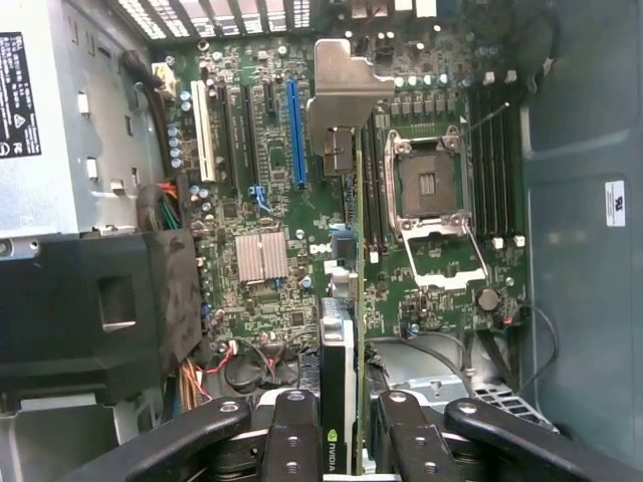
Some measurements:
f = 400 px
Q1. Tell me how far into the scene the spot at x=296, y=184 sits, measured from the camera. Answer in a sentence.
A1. The spot at x=296, y=184 sits 14.2 in from the camera.

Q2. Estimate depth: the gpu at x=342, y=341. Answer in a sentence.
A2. The distance between the lens and the gpu at x=342, y=341 is 5.1 in.

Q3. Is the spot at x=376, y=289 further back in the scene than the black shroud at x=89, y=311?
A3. Yes.

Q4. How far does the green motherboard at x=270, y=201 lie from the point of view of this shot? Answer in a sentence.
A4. In camera coordinates, the green motherboard at x=270, y=201 has a depth of 14.2 in.

